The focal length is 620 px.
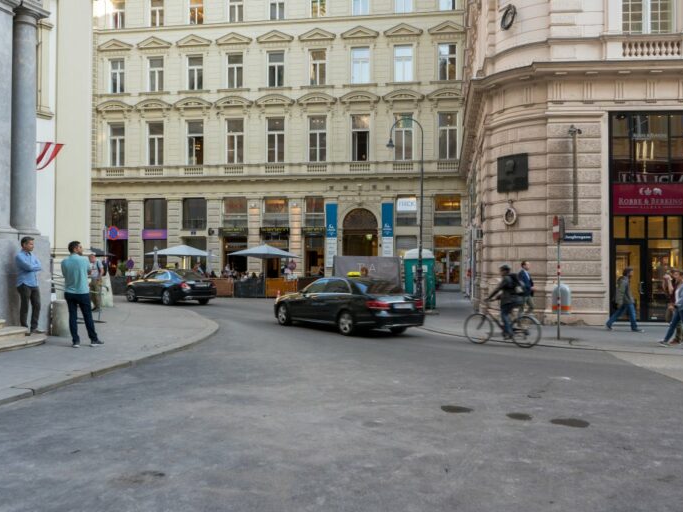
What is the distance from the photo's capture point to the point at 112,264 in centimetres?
4384

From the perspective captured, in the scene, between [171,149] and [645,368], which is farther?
[171,149]

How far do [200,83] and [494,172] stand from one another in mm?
28329

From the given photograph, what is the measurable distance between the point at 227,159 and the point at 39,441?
37.2 m

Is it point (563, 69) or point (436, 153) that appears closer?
point (563, 69)

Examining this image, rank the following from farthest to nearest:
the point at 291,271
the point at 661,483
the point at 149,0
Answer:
the point at 149,0 → the point at 291,271 → the point at 661,483

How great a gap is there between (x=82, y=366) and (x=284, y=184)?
3186 centimetres

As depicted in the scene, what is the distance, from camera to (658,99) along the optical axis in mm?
17791

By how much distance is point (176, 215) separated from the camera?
41.9 metres

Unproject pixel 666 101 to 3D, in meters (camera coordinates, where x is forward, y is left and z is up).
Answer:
(17.76, -9.41, 4.47)

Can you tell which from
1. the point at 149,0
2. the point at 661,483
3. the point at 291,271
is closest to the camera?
the point at 661,483

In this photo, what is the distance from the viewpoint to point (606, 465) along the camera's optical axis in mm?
5112

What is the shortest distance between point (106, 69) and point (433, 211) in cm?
2502

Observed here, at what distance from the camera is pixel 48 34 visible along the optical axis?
61.9 ft

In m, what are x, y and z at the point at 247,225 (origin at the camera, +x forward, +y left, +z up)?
(40.91, 6.24, 2.03)

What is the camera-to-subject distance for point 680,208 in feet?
58.2

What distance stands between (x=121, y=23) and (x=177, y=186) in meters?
12.7

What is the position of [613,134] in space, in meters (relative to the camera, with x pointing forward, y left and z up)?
(18.10, -8.02, 3.58)

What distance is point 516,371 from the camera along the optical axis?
9898 millimetres

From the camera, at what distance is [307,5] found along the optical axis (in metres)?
41.3

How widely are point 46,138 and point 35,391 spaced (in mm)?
13724

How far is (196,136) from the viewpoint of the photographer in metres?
42.3

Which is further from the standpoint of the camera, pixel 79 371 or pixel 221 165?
pixel 221 165
